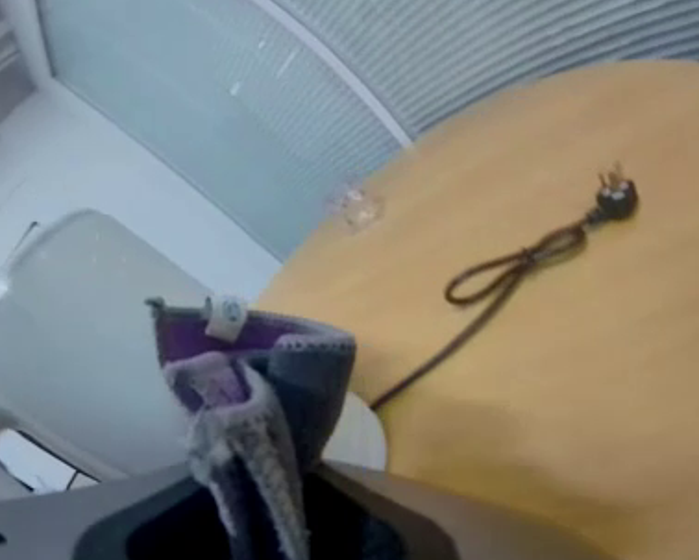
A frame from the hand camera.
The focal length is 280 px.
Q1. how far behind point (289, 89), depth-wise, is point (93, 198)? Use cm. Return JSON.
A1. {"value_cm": 39.5}

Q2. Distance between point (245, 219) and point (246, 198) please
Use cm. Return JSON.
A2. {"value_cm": 18.6}

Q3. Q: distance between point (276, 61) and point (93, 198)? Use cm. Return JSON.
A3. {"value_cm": 133.9}

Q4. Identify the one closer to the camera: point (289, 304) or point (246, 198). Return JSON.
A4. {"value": "point (289, 304)"}

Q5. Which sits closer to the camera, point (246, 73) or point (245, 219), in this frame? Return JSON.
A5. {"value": "point (246, 73)"}

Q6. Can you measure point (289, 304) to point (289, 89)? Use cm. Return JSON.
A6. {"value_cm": 66.9}

